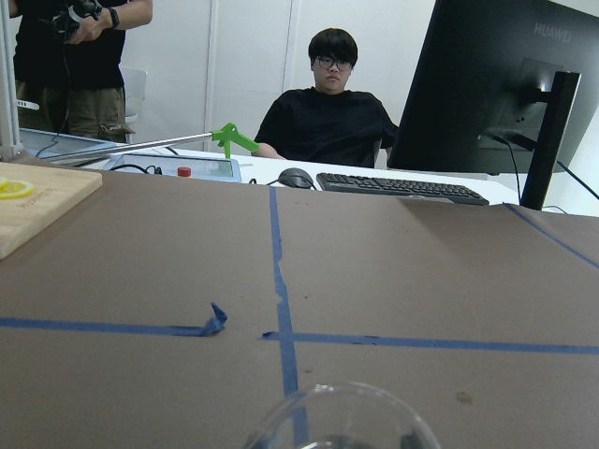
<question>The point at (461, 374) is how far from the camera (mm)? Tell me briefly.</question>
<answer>In this image, the depth of the point at (461, 374) is roughly 302 mm.</answer>
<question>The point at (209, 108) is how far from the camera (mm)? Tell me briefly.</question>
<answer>In this image, the depth of the point at (209, 108) is roughly 2484 mm.</answer>
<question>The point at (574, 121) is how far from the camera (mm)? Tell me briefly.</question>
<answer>In this image, the depth of the point at (574, 121) is roughly 894 mm.</answer>
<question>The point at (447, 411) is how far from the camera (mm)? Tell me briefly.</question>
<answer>In this image, the depth of the point at (447, 411) is roughly 267 mm.</answer>
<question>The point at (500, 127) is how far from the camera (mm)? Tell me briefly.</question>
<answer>In this image, the depth of the point at (500, 127) is roughly 815 mm.</answer>
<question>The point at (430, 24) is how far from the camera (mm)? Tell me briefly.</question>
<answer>In this image, the depth of the point at (430, 24) is roughly 671 mm.</answer>
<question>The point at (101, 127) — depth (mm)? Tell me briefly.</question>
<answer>The estimated depth of the point at (101, 127) from the camera is 1583 mm.</answer>
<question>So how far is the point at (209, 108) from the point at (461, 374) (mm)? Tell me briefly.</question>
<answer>The 3D distance between the point at (209, 108) and the point at (461, 374) comes to 2399 mm.</answer>
